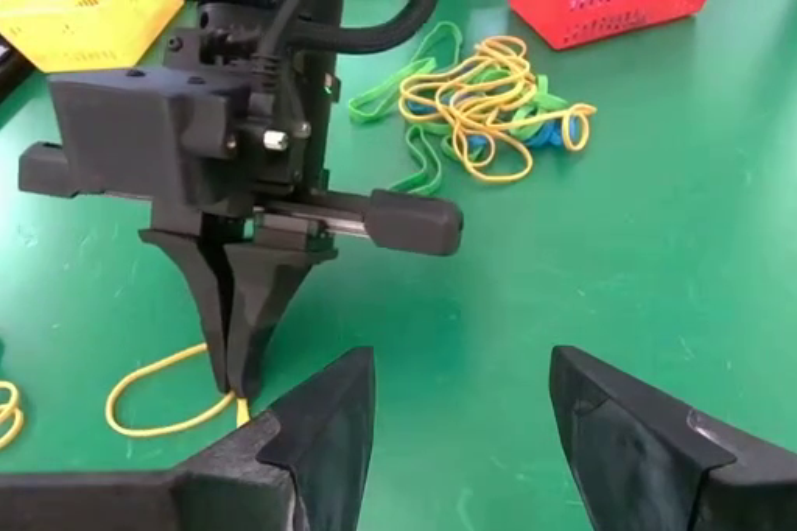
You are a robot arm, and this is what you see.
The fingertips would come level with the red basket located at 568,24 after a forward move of 30.8 centimeters.
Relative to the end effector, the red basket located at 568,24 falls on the right.
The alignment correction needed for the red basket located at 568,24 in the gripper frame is 9.9 centimeters to the right and 10.8 centimeters up.
